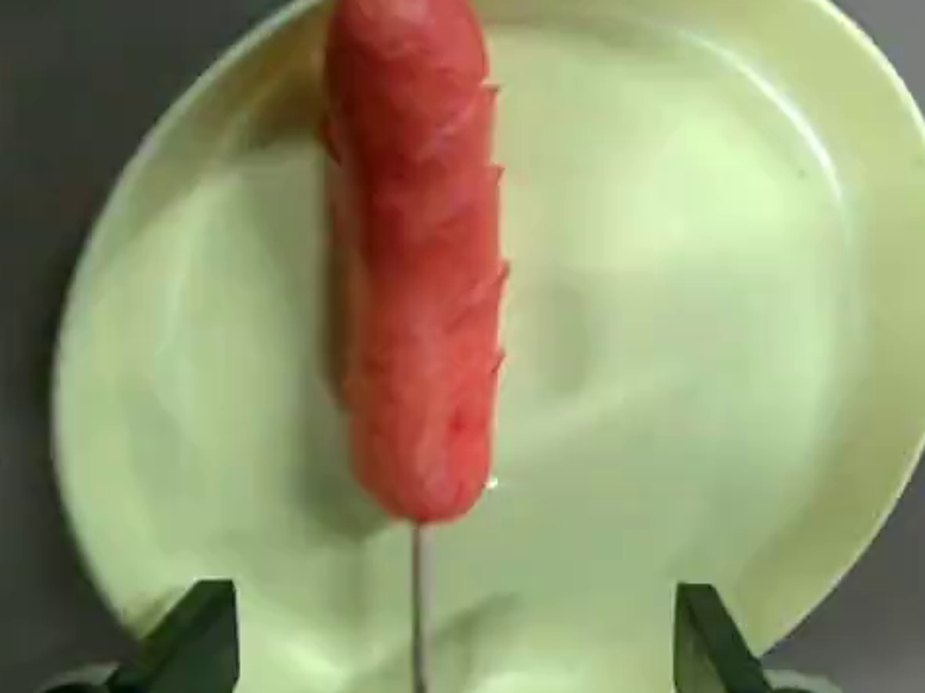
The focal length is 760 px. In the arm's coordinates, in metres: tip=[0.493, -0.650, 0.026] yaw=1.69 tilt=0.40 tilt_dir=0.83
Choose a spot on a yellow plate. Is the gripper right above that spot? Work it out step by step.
Yellow plate: pixel (693, 362)
Going straight down, the gripper lands at: (442, 536)
Gap right in the image ≈ 0.060 m
Gap up in the image ≈ 0.036 m
Image right, in the arm's axes = (cos(yaw), sin(yaw)) = (cos(1.69), sin(1.69)) = (-0.119, 0.993)
Image up, in the arm's axes = (-sin(yaw), cos(yaw)) = (-0.993, -0.119)
Move = gap right × image right + gap up × image up = 0.060 × (-0.119, 0.993) + 0.036 × (-0.993, -0.119) = (-0.043, 0.055) m
Goal = tip + move = (0.493, -0.650) + (-0.043, 0.055) = (0.450, -0.595) m
Length of the move = √((-0.043)² + 0.055²) = 0.070 m
Lined up (within 0.02 m)? 0.070 ≥ 0.02, so no
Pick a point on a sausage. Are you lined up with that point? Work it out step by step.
Sausage: pixel (414, 244)
Going straight down, the gripper lands at: (442, 536)
Gap right in the image ≈ -0.005 m
Gap up in the image ≈ 0.074 m
Image right, in the arm's axes = (cos(yaw), sin(yaw)) = (cos(1.69), sin(1.69)) = (-0.119, 0.993)
Image up, in the arm's axes = (-sin(yaw), cos(yaw)) = (-0.993, -0.119)
Move = gap right × image right + gap up × image up = -0.005 × (-0.119, 0.993) + 0.074 × (-0.993, -0.119) = (-0.073, -0.014) m
Goal = tip + move = (0.493, -0.650) + (-0.073, -0.014) = (0.420, -0.664) m
Length of the move = √((-0.073)² + (-0.014)²) = 0.074 m
Lined up (within 0.02 m)? 0.074 ≥ 0.02, so no
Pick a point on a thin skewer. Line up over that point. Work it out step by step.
Thin skewer: pixel (422, 652)
Going straight down, the gripper lands at: (442, 536)
Gap right in the image ≈ -0.007 m
Gap up in the image ≈ -0.027 m
Image right, in the arm's axes = (cos(yaw), sin(yaw)) = (cos(1.69), sin(1.69)) = (-0.119, 0.993)
Image up, in the arm's axes = (-sin(yaw), cos(yaw)) = (-0.993, -0.119)
Move = gap right × image right + gap up × image up = -0.007 × (-0.119, 0.993) + (-0.027) × (-0.993, -0.119) = (0.028, -0.004) m
Goal = tip + move = (0.493, -0.650) + (0.028, -0.004) = (0.521, -0.654) m
Length of the move = √(0.028² + (-0.004)²) = 0.028 m
Lined up to begin with (within 0.02 m)? 0.028 ≥ 0.02, so no
